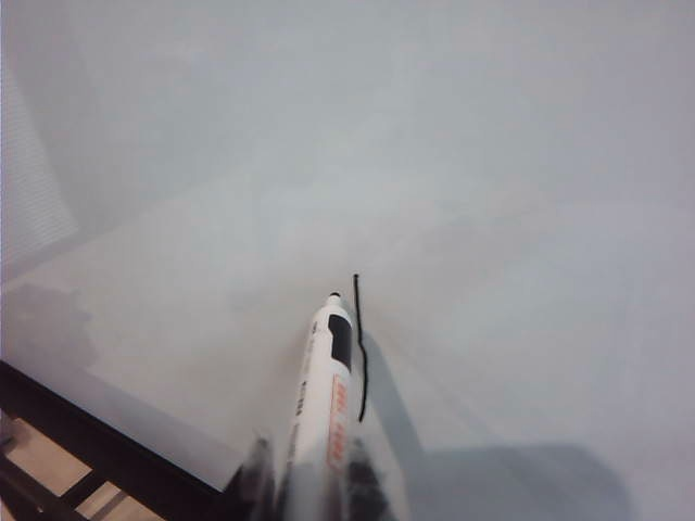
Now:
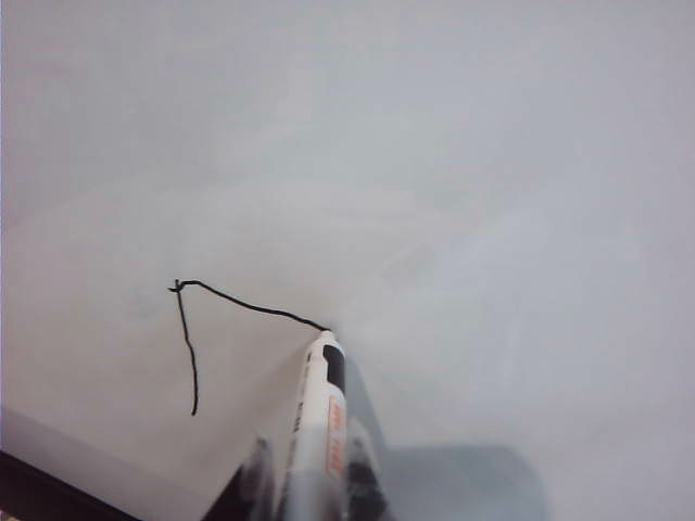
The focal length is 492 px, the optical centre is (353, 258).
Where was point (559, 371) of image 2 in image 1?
out of view
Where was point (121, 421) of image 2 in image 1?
[269, 425]
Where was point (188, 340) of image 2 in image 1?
[361, 343]
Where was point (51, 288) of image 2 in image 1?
[207, 282]
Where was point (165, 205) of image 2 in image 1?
[352, 187]
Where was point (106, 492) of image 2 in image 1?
hidden
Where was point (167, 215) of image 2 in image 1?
[353, 199]
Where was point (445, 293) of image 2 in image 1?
out of view
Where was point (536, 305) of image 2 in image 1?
out of view
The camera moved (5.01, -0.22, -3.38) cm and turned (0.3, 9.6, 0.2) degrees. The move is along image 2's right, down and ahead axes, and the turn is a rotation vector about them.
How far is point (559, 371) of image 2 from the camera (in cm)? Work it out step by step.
In image 1: out of view, so can't triangulate
Depth by eye ≈ 16.7 cm
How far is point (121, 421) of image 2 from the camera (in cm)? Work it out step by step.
In image 1: (269, 425)
Lens distortion: small
Corrected for the turn = (269, 425) rotated by (-0.3, -9.6, -0.2) degrees = (181, 436)
Shift in x = 181 - 121 = 60 px
Pixels from centre = 181 - 353 = -172 px
Depth = (focal length × move right - pixels from centre × move ahead) / shift = (492 × 5.01 - (-172) × (-3.38)) / 60 = (2464.92 - 581.36) / 60 = 1883.56 / 60 = 31.4 cm
